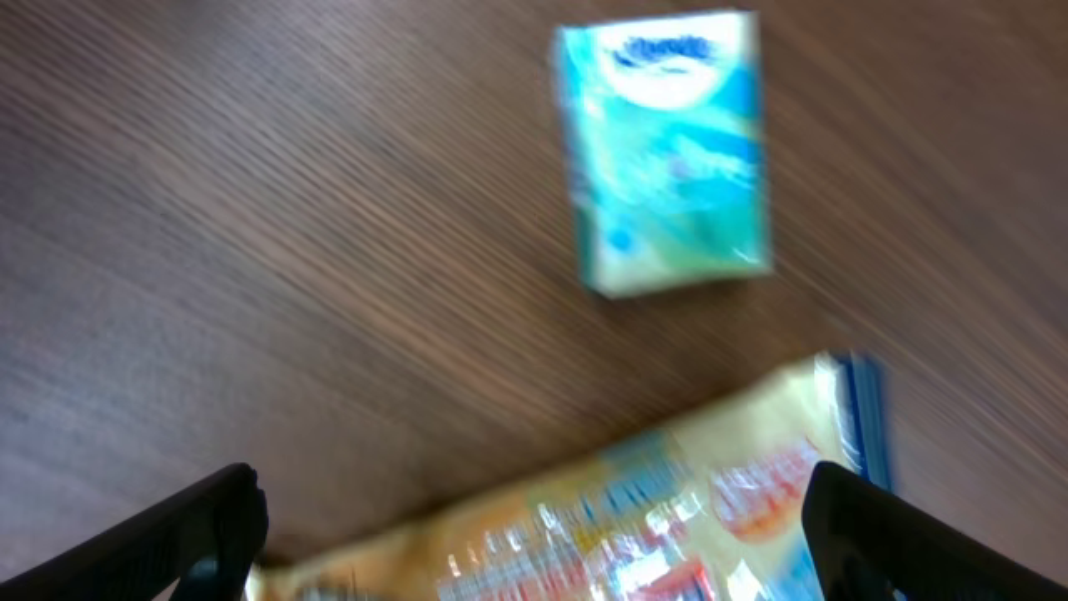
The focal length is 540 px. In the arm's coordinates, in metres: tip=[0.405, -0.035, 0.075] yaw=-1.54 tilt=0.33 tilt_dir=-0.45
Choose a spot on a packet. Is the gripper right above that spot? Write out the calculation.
Packet: at (658, 84)
Going straight down, the gripper lands at: (491, 357)
Gap right in the image ≈ 0.044 m
Gap up in the image ≈ 0.084 m
Image right, in the arm's axes = (cos(yaw), sin(yaw)) = (cos(-1.54), sin(-1.54)) = (0.031, -1.000)
Image up, in the arm's axes = (-sin(yaw), cos(yaw)) = (1.000, 0.031)
Move = gap right · image right + gap up · image up = 0.044 · (0.031, -1.000) + 0.084 · (1.000, 0.031) = (0.085, -0.041) m
Goal = tip + move = (0.405, -0.035) + (0.085, -0.041) = (0.490, -0.076) m
Length of the move = √(0.085² + (-0.041)²) = 0.094 m
Lined up (within 0.02 m)? 0.094 ≥ 0.02, so no
